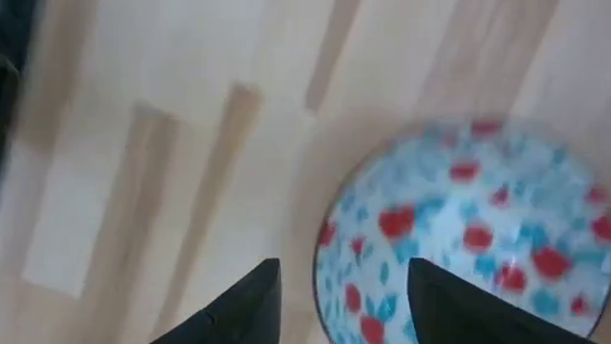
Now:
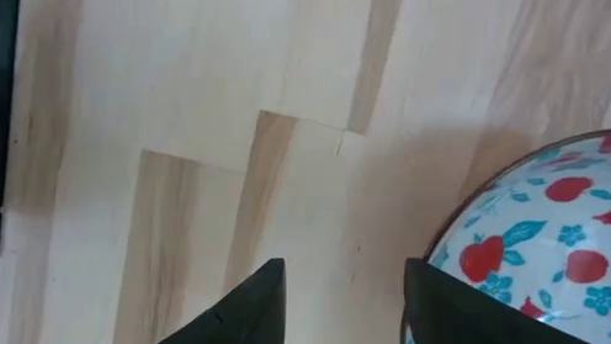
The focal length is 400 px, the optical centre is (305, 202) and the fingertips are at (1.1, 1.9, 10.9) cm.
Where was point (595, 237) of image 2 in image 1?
[484, 212]
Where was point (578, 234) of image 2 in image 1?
[471, 209]
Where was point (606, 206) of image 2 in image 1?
[492, 186]
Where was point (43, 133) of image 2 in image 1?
[56, 81]
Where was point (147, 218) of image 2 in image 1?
[132, 161]
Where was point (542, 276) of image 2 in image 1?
[442, 240]
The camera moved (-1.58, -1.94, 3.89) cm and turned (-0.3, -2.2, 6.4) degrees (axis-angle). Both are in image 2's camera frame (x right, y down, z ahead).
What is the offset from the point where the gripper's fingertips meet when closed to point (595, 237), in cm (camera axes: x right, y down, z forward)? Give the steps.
In image 1: (484, 212)
Lens distortion: small
Corrected for the turn = (484, 212) rotated by (0.3, 2.2, -6.4) degrees = (503, 189)
Shift in x = 503 - 595 = -92 px
Pixels from centre = 503 - 305 = 198 px
Depth = (focal length * move right - pixels from centre * move ahead) / shift = (400 * (-1.58) - 198 * 3.89) / (-92) = (-632 - 770.22) / (-92) = -1402.22 / (-92) = 15.2 cm
Right of the camera: about 11.2 cm
Down from the camera: about 1.3 cm
Offset = (right, down, depth) - fingertips = (11.2, 1.3, 15.2) - (1.1, 1.9, 10.9) = (10.1, -0.6, 4.3) cm
Between the fingers? no
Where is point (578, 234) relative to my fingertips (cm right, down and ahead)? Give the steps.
In image 1: (471, 209)
Lens distortion: small
Corrected for the turn = (471, 209) rotated by (0.3, 2.2, -6.4) degrees = (489, 187)
Shift in x = 489 - 578 = -89 px
Pixels from centre = 489 - 305 = 184 px
Depth = (focal length * move right - pixels from centre * move ahead) / shift = (400 * (-1.58) - 184 * 3.89) / (-89) = (-632 - 715.76) / (-89) = -1347.76 / (-89) = 15.1 cm
Right of the camera = (x - centre x) * depth / focal length = (578 - 305) * 15.1 / 400 = 10.3 cm
Down from the camera = (y - centre y) * depth / focal length = (234 - 202) * 15.1 / 400 = 1.2 cm
Offset = (right, down, depth) - fingertips = (10.3, 1.2, 15.1) - (1.1, 1.9, 10.9) = (9.2, -0.7, 4.2) cm
Between the fingers? no
